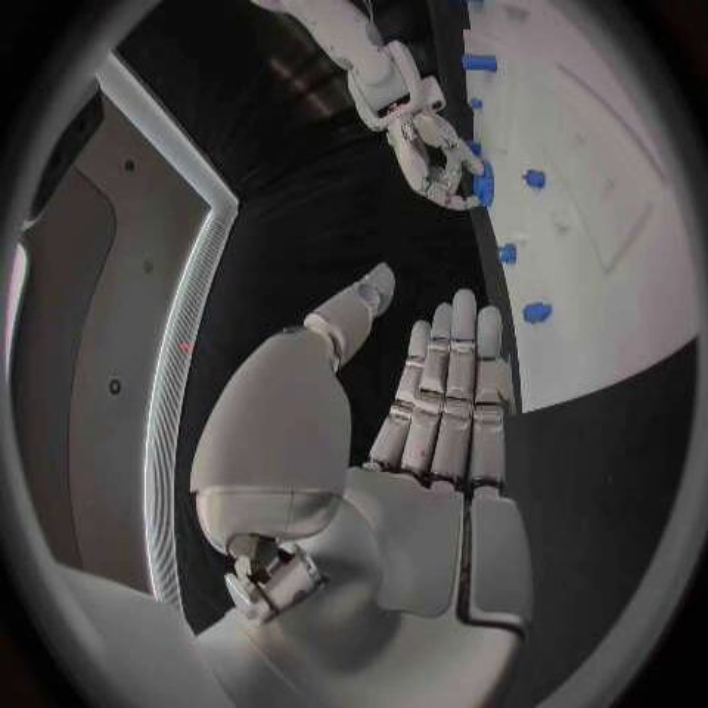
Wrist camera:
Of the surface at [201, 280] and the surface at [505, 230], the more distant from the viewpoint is the surface at [201, 280].
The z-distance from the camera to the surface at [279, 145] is 1.108 meters.
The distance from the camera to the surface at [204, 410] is 1.024 meters.
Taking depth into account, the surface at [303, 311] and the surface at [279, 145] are 1.152 meters apart.
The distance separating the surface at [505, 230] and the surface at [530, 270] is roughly 0.088 meters.
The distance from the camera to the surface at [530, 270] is 0.171 meters.
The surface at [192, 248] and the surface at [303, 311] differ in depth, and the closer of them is the surface at [303, 311].
